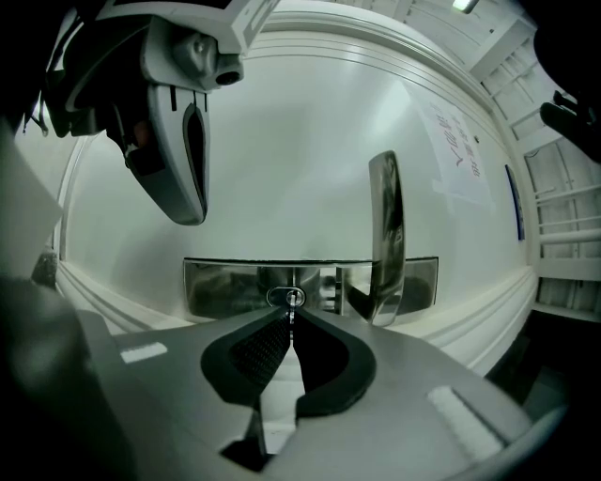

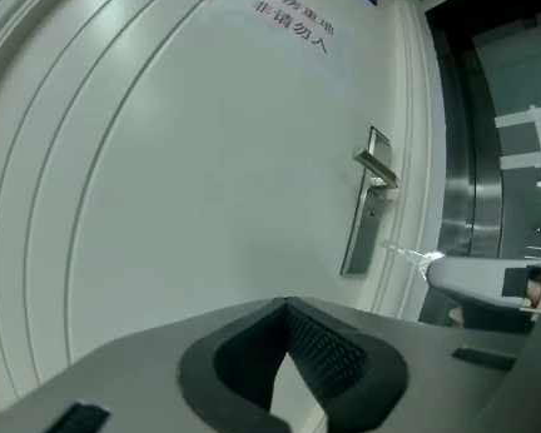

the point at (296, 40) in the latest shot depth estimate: 0.291 metres
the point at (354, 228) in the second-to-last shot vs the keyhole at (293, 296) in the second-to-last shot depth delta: 0.021 metres
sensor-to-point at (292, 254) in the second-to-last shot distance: 0.149 metres
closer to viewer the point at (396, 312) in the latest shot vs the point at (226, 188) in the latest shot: the point at (226, 188) in the latest shot
